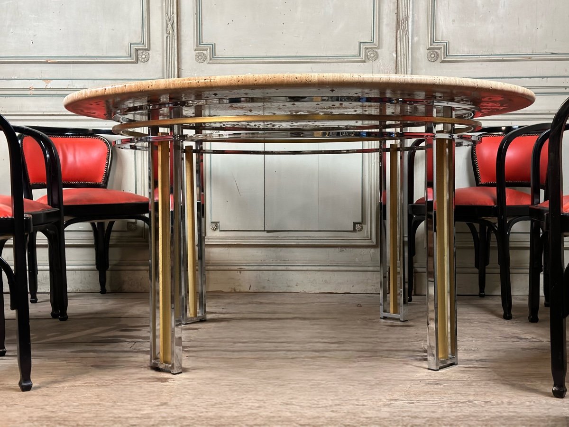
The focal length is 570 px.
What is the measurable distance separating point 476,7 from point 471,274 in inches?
46.4

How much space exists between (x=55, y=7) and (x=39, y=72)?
0.30m

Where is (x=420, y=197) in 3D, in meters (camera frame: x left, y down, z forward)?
(-0.59, -0.07, 2.47)

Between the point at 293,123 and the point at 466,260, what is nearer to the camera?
the point at 293,123

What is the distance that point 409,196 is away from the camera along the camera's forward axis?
234 cm

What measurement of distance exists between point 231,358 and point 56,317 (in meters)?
0.85

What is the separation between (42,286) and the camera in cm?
264

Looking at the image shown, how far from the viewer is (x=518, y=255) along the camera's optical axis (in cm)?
254

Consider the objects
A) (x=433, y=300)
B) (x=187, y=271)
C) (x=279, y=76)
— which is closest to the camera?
(x=279, y=76)

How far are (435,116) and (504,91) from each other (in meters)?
0.16

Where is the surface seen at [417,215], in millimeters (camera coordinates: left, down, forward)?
(-502, 8, 2162)

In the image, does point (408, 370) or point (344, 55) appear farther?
point (344, 55)

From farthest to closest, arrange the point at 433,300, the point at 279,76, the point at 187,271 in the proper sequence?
the point at 187,271
the point at 433,300
the point at 279,76

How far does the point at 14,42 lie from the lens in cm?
261

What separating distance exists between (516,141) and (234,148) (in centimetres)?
122

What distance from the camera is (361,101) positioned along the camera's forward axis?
115 centimetres

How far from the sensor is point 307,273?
2.60m

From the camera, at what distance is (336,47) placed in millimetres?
2545

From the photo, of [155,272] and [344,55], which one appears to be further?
[344,55]

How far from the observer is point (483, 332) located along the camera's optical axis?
1.79 m

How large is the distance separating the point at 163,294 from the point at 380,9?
173 cm

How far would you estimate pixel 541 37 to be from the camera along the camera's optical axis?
2488 millimetres

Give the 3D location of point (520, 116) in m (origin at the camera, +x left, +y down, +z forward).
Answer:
(-1.04, -0.42, 2.50)
